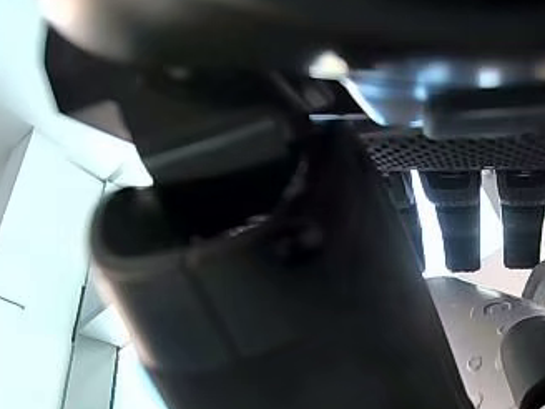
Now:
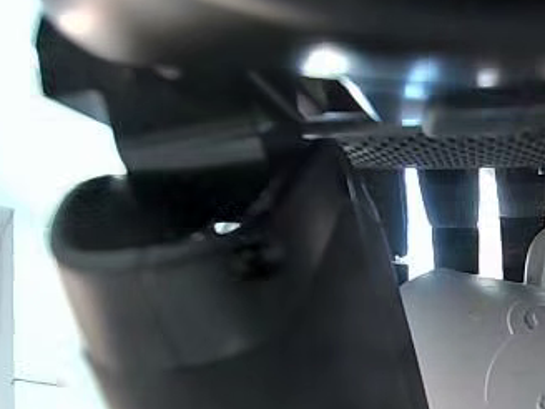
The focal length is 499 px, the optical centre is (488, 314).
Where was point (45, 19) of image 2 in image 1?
on the gripper
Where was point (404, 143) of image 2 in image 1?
on the gripper
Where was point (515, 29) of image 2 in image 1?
on the gripper
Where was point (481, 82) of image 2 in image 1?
on the gripper
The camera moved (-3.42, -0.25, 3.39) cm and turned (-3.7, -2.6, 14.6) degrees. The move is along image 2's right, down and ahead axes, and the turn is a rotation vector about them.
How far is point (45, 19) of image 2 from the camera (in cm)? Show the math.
Match in image 1: it moves with the camera, so can't triangulate
Depth ≈ 4.9 cm
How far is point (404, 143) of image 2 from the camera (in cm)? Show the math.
Match in image 1: it moves with the camera, so can't triangulate
Depth ≈ 8.3 cm
